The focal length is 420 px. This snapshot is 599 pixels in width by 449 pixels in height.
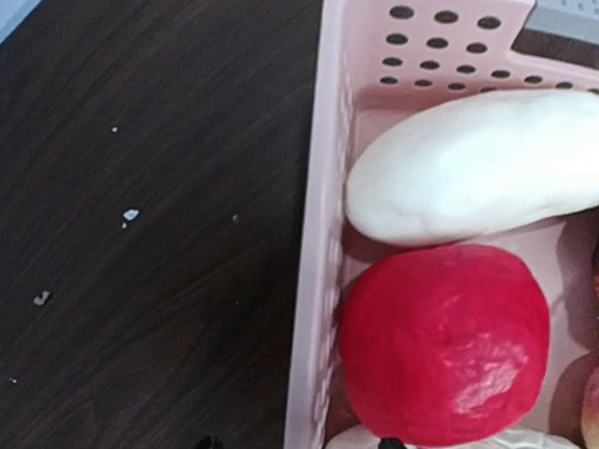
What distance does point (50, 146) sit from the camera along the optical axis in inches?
8.15

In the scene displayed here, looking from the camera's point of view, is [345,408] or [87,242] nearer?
[345,408]

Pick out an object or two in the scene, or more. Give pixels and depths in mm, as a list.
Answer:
- basket wall (311,302): 102 mm
- white radish (492,165): 125 mm

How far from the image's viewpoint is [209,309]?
0.616 ft

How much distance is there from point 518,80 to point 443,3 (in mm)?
57

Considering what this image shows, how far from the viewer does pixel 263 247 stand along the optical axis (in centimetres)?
18.9

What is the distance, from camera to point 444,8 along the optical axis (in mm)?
113

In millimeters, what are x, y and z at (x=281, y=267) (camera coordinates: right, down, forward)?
(-8, 19, 187)

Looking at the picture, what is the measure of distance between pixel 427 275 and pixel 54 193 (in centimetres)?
19.4

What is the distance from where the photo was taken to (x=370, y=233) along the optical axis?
137 mm

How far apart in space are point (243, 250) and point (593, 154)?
15.1 centimetres

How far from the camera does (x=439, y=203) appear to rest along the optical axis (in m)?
0.13

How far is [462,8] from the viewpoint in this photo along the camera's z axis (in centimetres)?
11.1

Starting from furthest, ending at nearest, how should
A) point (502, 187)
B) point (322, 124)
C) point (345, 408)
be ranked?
point (345, 408) > point (502, 187) > point (322, 124)

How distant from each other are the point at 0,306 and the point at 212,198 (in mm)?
147

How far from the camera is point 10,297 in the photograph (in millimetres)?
200

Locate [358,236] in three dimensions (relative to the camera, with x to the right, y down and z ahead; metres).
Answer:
(0.025, 0.005, 0.175)

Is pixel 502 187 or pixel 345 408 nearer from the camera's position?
pixel 502 187
